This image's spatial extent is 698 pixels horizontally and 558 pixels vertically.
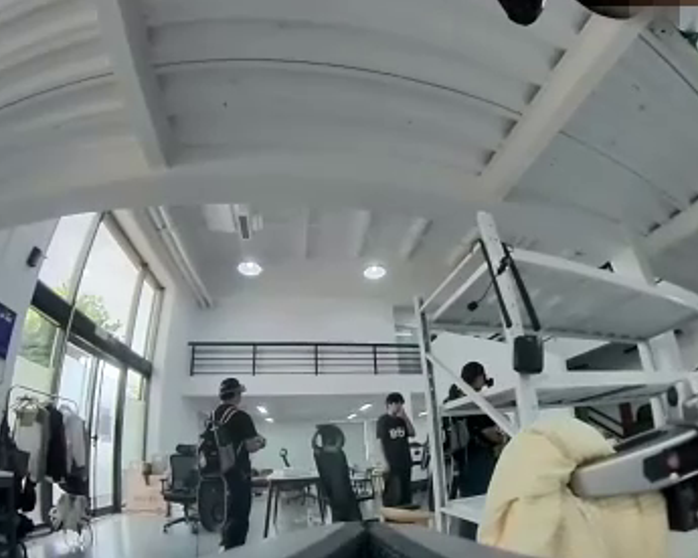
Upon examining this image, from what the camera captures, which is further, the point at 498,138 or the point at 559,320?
the point at 498,138

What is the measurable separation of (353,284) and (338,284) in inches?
14.37

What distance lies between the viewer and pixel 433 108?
1611mm

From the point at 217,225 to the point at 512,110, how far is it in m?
5.373

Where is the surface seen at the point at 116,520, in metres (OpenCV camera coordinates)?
(-3.238, 2.970, 2.668)

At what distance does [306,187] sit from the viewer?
1.727m

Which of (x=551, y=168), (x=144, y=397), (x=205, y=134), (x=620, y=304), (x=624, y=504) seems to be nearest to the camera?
(x=624, y=504)

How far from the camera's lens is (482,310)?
4.513 feet

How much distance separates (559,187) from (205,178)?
7.454 feet

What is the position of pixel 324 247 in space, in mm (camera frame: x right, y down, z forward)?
(-581, -766, 7568)

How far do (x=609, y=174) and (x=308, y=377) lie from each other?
639.8cm

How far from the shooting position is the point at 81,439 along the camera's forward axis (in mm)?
2321

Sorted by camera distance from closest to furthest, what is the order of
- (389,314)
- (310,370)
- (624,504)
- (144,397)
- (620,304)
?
1. (624,504)
2. (620,304)
3. (144,397)
4. (310,370)
5. (389,314)

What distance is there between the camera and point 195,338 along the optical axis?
6744 millimetres

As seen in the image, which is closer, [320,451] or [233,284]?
[320,451]

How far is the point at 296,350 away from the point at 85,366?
438.4 cm

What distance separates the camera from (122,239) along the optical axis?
466.5 cm

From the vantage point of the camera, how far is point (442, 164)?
190.5 centimetres

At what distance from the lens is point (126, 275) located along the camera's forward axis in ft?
15.933

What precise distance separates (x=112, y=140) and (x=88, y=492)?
3.369 metres

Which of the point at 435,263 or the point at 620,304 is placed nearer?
the point at 620,304

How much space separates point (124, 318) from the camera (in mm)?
4653

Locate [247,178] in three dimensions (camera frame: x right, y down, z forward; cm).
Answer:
(-53.0, -54.8, 164.2)
